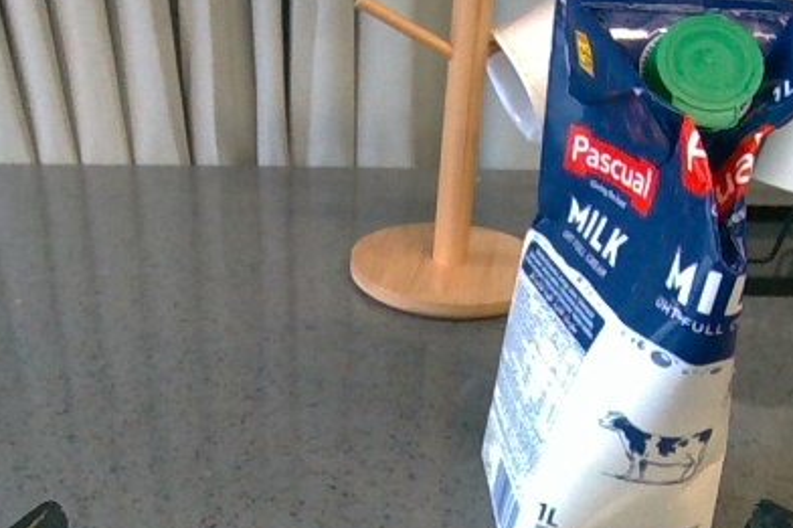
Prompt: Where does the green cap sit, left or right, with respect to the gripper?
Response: right

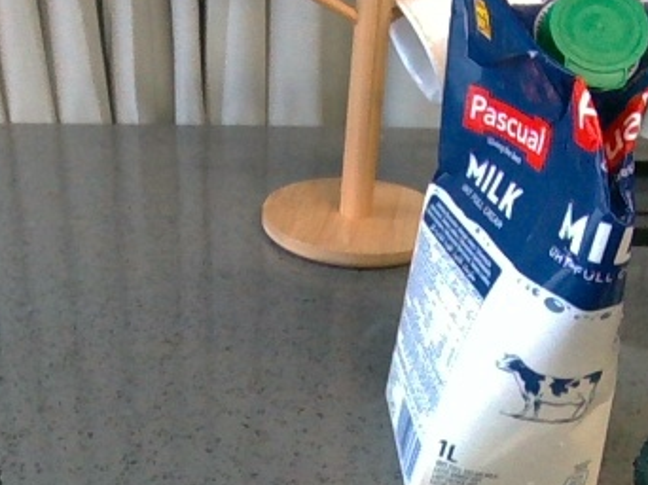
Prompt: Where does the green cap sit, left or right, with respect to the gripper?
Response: right

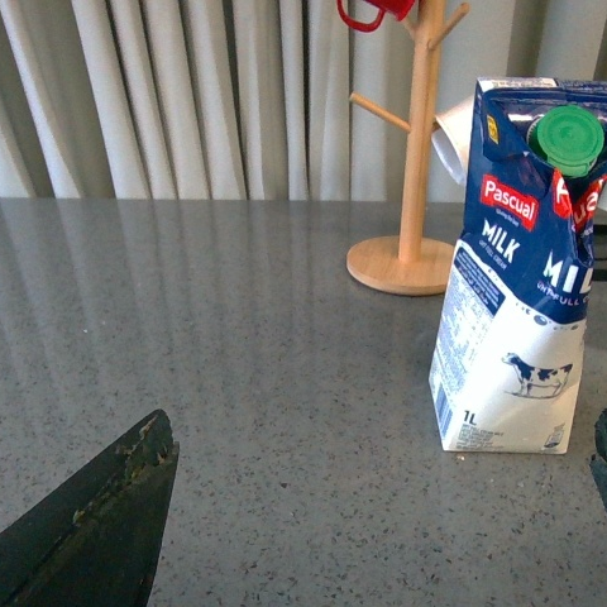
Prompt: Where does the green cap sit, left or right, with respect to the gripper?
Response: right

